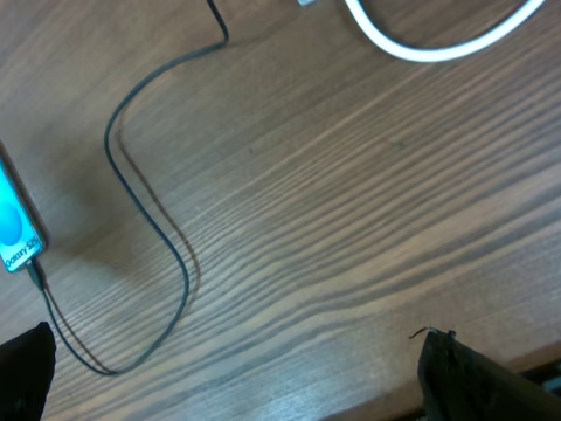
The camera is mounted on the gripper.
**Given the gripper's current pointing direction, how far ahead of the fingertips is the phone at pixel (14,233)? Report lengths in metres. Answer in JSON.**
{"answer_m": 0.304}

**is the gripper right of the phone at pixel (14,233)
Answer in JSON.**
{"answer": true}

